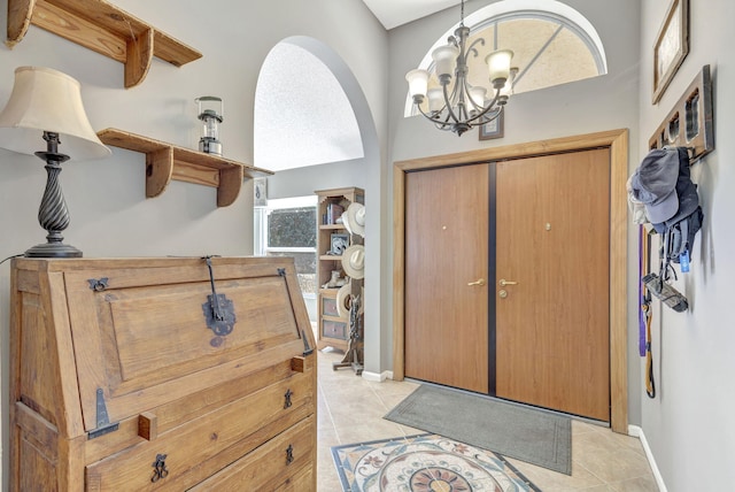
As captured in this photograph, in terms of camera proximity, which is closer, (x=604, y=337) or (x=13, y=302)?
(x=13, y=302)

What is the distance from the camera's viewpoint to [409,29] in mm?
3188

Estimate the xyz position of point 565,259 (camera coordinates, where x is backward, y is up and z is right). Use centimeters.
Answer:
(-261, -10, 149)

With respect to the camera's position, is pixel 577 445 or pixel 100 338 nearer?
pixel 100 338

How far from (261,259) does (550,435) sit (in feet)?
7.37

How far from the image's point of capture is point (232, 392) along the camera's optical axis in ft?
3.89

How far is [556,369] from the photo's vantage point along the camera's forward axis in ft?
8.68

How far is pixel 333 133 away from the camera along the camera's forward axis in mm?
4344

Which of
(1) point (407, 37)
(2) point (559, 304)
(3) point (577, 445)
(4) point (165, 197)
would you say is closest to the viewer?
(4) point (165, 197)

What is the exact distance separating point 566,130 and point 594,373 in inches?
69.7

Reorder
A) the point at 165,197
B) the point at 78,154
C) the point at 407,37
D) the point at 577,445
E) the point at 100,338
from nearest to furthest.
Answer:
1. the point at 100,338
2. the point at 78,154
3. the point at 165,197
4. the point at 577,445
5. the point at 407,37

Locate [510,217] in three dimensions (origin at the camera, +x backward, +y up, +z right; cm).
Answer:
(-281, 23, 115)

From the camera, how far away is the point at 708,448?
1192 millimetres

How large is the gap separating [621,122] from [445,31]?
1.61m

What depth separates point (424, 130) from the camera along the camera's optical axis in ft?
10.2

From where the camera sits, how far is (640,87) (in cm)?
231

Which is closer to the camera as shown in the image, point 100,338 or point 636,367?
point 100,338

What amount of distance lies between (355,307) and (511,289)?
1608 mm

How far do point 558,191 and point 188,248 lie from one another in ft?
8.29

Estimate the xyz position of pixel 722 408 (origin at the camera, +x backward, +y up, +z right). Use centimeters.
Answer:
(-109, -51, 111)

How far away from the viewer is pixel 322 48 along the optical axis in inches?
97.2

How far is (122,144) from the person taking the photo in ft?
4.28

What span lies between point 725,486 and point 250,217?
83.1 inches
